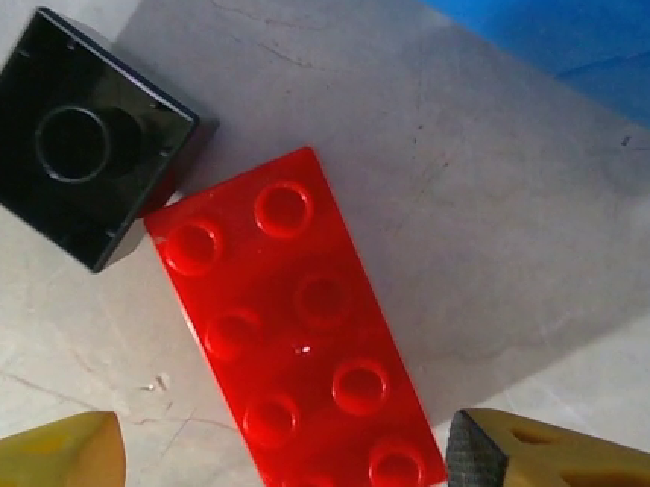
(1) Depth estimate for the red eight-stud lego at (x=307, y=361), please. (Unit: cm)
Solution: approx. 10.1 centimeters
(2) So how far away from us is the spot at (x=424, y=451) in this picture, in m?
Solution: approx. 0.105 meters
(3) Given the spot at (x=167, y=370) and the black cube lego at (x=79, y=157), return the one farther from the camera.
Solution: the spot at (x=167, y=370)
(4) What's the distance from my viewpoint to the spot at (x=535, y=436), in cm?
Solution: approx. 8.3 centimeters
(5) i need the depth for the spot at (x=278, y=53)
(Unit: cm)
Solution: approx. 11.3 centimeters
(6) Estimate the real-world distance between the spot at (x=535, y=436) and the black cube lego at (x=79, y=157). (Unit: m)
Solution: approx. 0.081 meters
